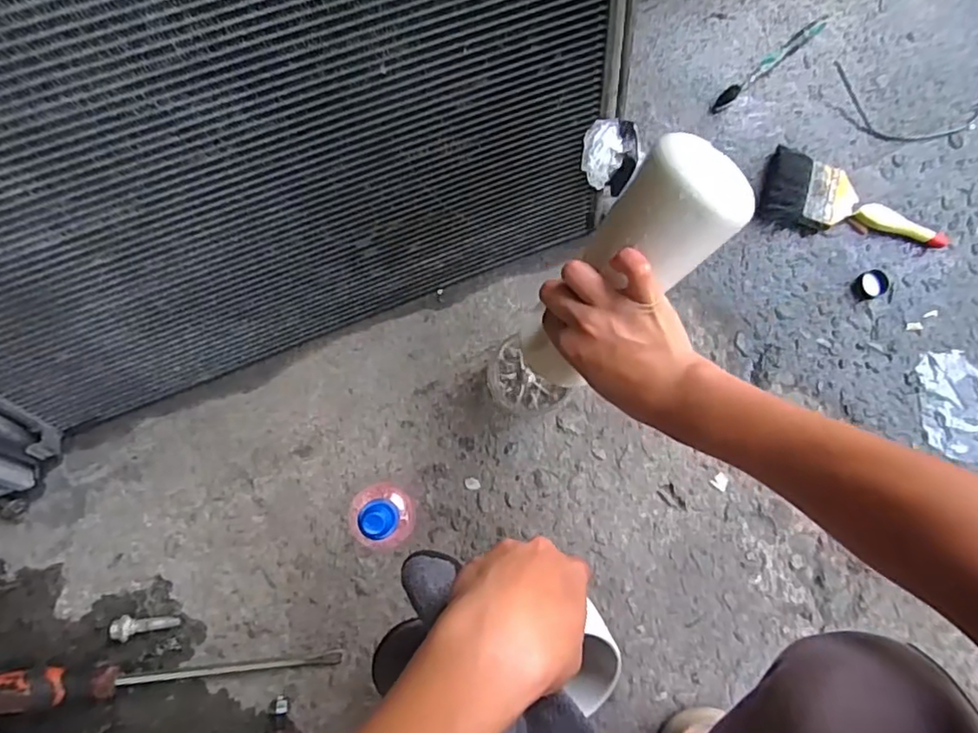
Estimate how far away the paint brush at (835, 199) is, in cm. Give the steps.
Edge pixels: (761, 180), (950, 243)
Actual size across the view ≈ 21.4 cm
Apparent size = √((950 − 761)² + (243 − 180)²) = 199 px
Focal length ≈ 600 px
Depth = focal length × actual size / apparent size = 600 × 21.4 / 199 = 64.5 cm
